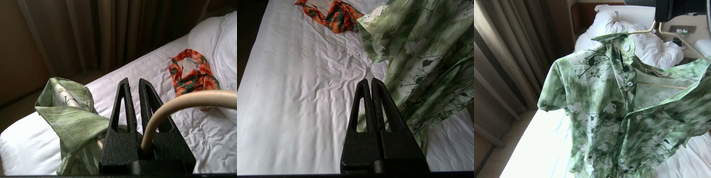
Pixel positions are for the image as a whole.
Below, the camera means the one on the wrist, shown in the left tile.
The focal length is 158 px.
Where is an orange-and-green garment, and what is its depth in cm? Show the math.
Position in the image: (191, 76)
Edge pixels: (171, 77), (209, 67)
Apparent size = √((209 - 171)² + (77 - 67)²) = 39 px
Actual size ≈ 23.1 cm
Distance from the camera = focal length · actual size / apparent size = 158 · 23.1 / 39 = 93.6 cm
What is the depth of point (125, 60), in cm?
202.6
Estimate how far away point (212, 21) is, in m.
1.081
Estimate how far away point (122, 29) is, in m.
1.705
